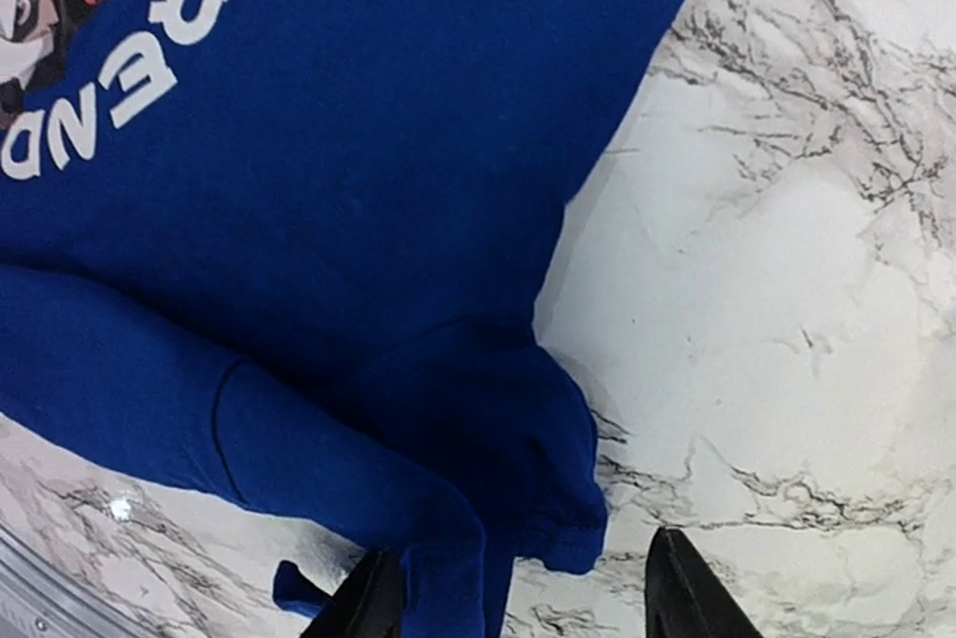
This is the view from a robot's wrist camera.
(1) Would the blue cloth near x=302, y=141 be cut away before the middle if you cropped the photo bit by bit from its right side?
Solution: no
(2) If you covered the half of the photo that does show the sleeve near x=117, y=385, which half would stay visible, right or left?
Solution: right
